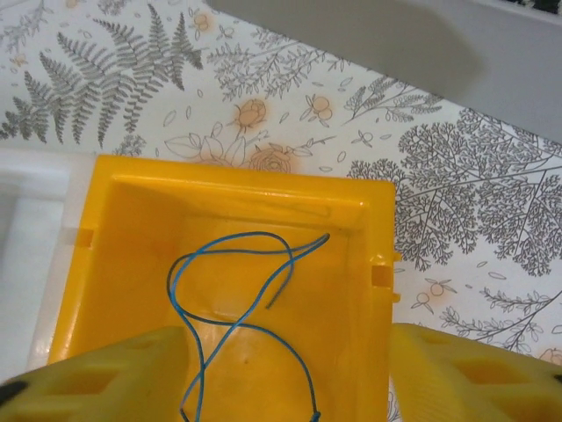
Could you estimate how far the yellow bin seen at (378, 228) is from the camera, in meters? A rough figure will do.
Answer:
Approx. 0.12 meters
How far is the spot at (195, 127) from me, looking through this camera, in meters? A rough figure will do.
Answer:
Approx. 0.23 meters
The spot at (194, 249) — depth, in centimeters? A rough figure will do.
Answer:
Approx. 21 centimeters
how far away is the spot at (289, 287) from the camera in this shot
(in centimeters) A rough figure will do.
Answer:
Approx. 19 centimeters
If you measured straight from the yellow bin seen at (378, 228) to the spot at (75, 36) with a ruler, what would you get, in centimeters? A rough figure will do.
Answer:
Approx. 26 centimeters
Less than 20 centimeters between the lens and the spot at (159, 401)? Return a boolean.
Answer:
True
